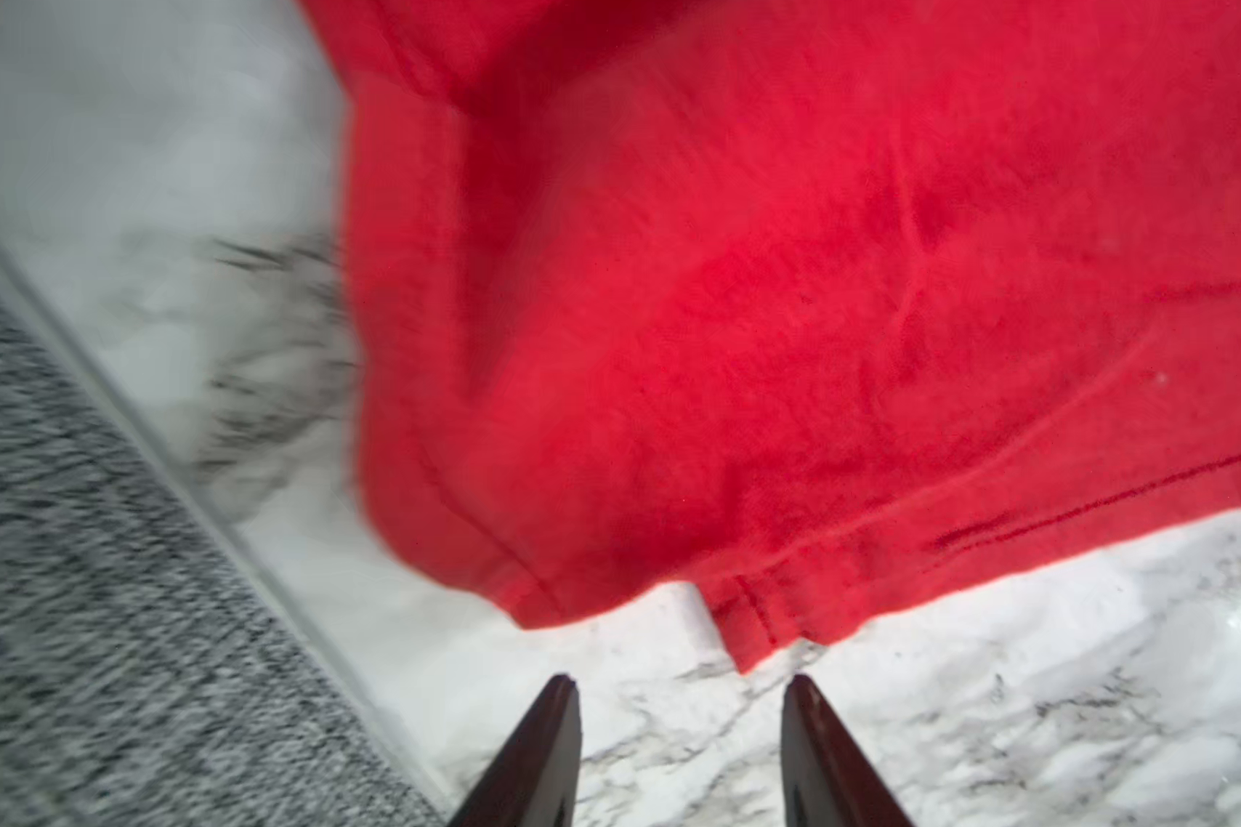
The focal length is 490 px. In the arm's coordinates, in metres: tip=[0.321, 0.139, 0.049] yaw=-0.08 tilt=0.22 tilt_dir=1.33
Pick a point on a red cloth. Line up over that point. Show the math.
Red cloth: pixel (851, 291)
Going straight down, the gripper lands at: (666, 594)
Gap right in the image ≈ 0.039 m
Gap up in the image ≈ 0.071 m
Image right, in the arm's axes = (cos(yaw), sin(yaw)) = (cos(-0.08), sin(-0.08)) = (0.997, -0.080)
Image up, in the arm's axes = (-sin(yaw), cos(yaw)) = (0.080, 0.997)
Move = gap right * image right + gap up * image up = 0.039 * (0.997, -0.080) + 0.071 * (0.080, 0.997) = (0.045, 0.068) m
Goal = tip + move = (0.321, 0.139) + (0.045, 0.068) = (0.366, 0.207) m
Length of the move = sqrt(0.045^2 + 0.068^2) = 0.082 m
Lined up already (within 0.02 m)? 0.082 >= 0.02, so no
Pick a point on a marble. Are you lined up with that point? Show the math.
Marble: pixel (1117, 699)
Going straight down, the gripper lands at: (666, 594)
Gap right in the image ≈ 0.144 m
Gap up in the image ≈ -0.048 m
Image right, in the arm's axes = (cos(yaw), sin(yaw)) = (cos(-0.08), sin(-0.08)) = (0.997, -0.080)
Image up, in the arm's axes = (-sin(yaw), cos(yaw)) = (0.080, 0.997)
Move = gap right * image right + gap up * image up = 0.144 * (0.997, -0.080) + (-0.048) * (0.080, 0.997) = (0.140, -0.059) m
Goal = tip + move = (0.321, 0.139) + (0.140, -0.059) = (0.461, 0.080) m
Length of the move = sqrt(0.140^2 + (-0.059)^2) = 0.152 m
Lined up (within 0.02 m)? 0.152 >= 0.02, so no
